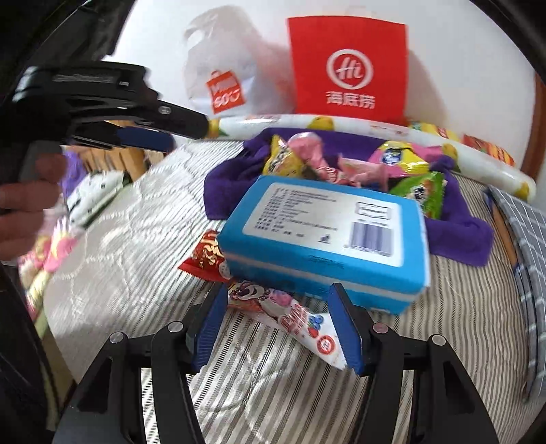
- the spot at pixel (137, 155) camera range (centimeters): 74
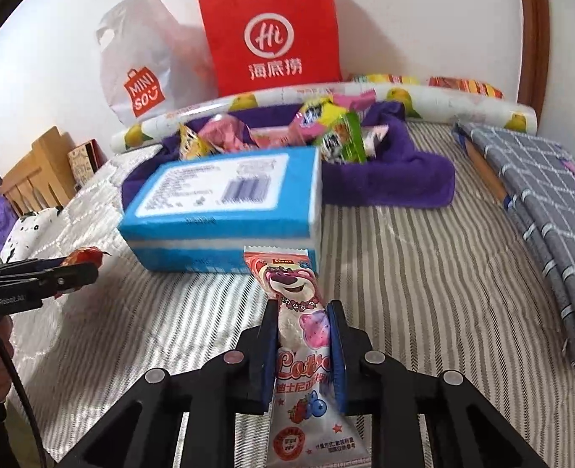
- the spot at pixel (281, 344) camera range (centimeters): 10
